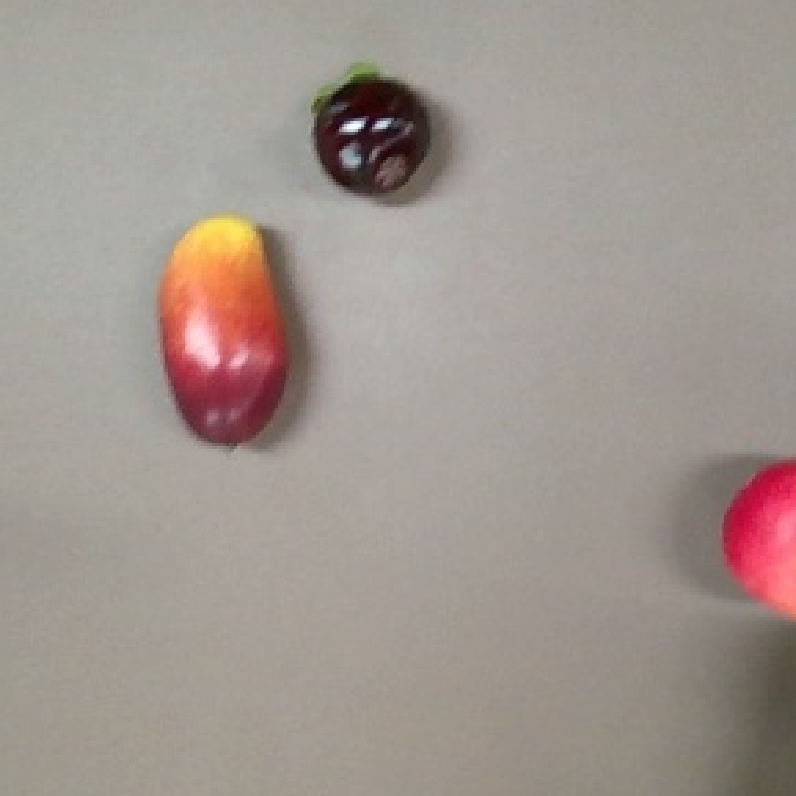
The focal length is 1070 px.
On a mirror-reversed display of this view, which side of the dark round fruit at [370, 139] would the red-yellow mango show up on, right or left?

Right

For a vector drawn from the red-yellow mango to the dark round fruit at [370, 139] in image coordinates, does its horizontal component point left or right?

Right

